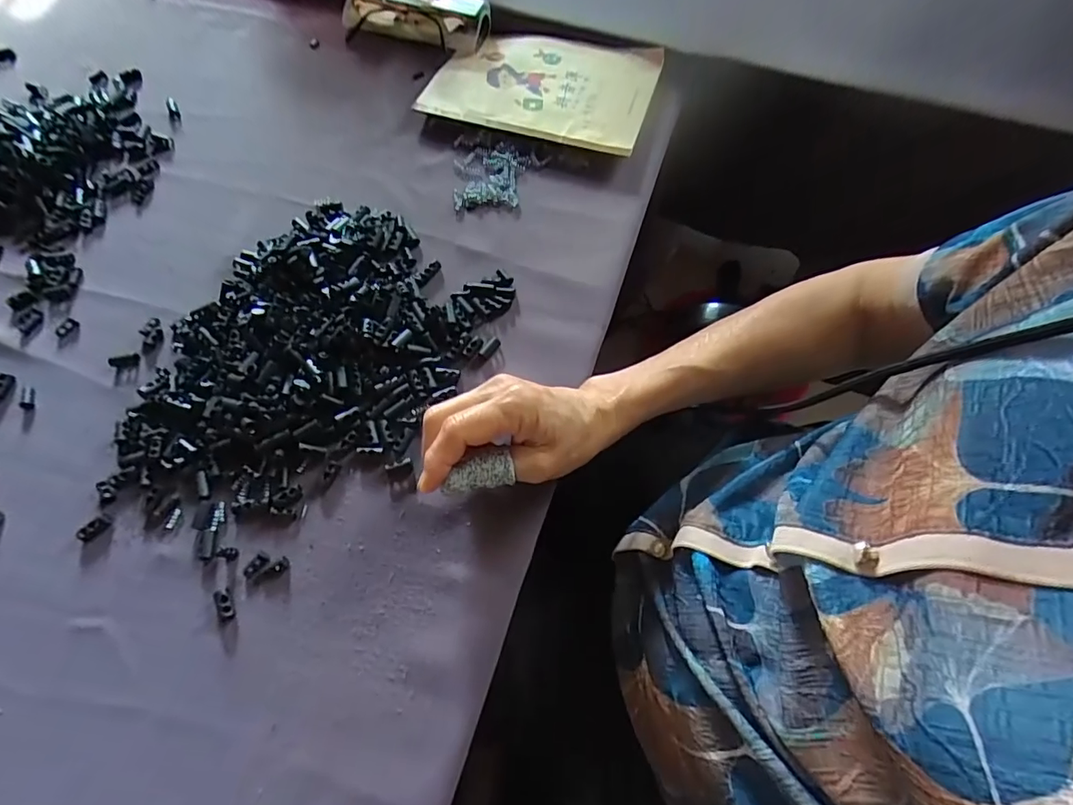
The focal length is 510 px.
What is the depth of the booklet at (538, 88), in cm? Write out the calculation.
Edges: (434, 73), (645, 117)
Real size ≈ 20.4 cm
Size in the image = √((645 - 434)² + (117 - 73)²) = 216 px
Depth = focal length × real size / size in the image = 510 × 20.4 / 216 = 48.2 cm
